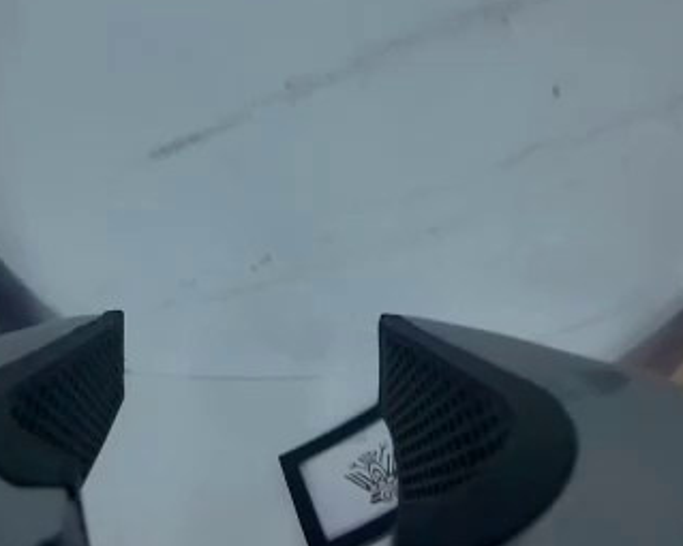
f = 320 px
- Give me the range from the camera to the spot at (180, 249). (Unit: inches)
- 12.3 inches.
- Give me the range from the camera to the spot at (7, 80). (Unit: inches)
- 7.3 inches.
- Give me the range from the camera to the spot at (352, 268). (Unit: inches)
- 11.9 inches.
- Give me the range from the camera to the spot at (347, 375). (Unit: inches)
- 15.6 inches.
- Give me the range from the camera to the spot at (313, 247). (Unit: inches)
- 11.5 inches.
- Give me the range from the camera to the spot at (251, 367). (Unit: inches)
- 16.3 inches.
